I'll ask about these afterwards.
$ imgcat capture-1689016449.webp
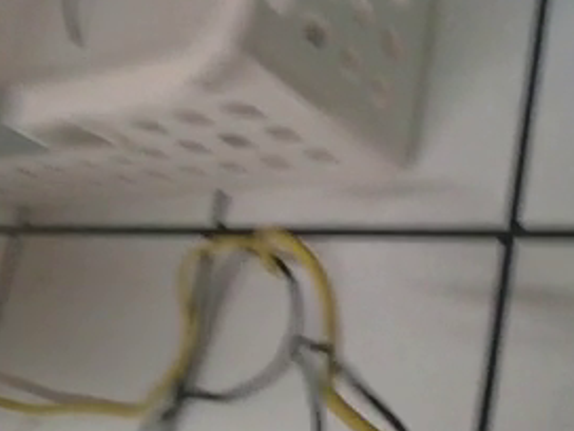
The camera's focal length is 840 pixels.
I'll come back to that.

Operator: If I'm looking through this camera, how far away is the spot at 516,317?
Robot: ~194 mm.
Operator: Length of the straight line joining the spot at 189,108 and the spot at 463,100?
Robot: ~78 mm.
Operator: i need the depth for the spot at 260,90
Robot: ~176 mm.
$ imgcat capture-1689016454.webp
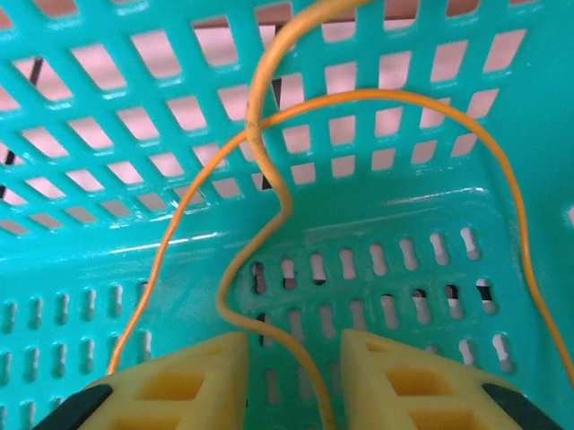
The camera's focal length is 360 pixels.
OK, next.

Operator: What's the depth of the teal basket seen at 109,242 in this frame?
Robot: ~111 mm.
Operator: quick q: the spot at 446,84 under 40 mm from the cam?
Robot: No.
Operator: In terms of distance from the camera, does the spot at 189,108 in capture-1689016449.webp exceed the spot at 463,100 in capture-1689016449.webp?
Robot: No.
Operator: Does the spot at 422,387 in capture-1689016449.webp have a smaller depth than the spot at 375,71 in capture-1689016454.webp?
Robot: No.
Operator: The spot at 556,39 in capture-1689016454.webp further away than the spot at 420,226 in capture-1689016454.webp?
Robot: No.
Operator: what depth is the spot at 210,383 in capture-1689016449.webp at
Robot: ~244 mm.
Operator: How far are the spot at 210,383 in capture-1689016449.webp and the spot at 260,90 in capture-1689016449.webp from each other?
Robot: ~102 mm.
